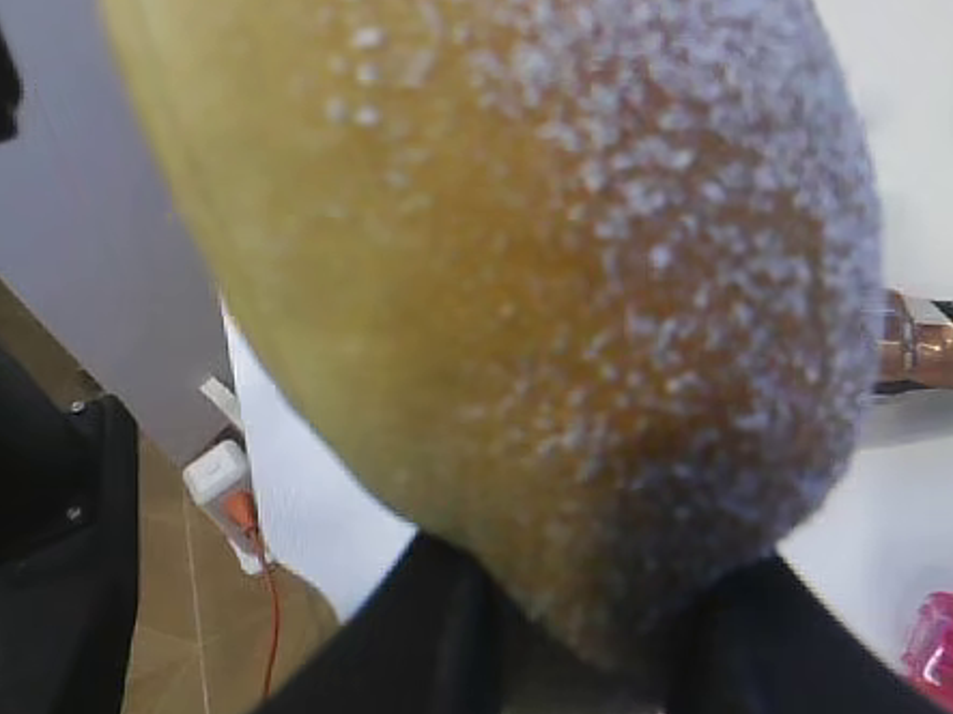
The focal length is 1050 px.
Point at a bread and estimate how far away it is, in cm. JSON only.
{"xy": [487, 84], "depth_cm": 7.4}
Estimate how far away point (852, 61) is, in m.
0.636
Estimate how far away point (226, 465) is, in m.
1.356
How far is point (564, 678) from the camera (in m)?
0.099
